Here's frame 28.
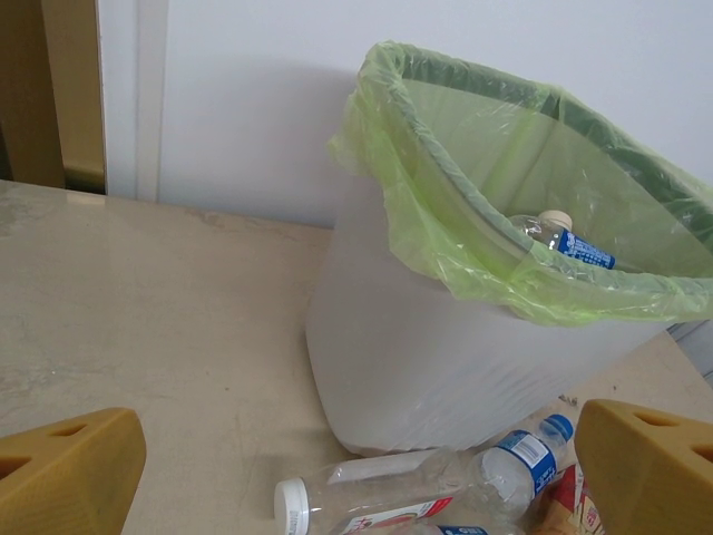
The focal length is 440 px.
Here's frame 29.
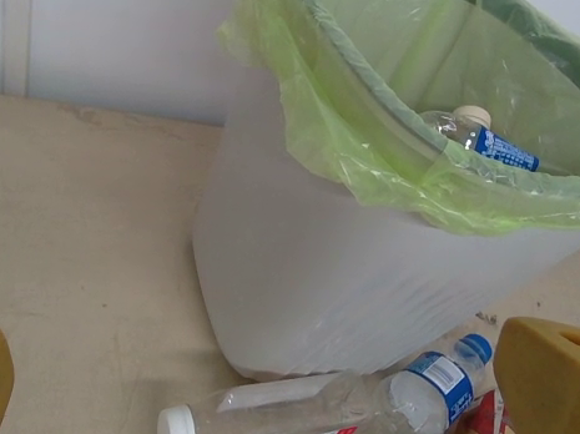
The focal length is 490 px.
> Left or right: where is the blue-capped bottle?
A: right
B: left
A
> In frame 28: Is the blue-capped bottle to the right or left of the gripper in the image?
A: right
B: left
A
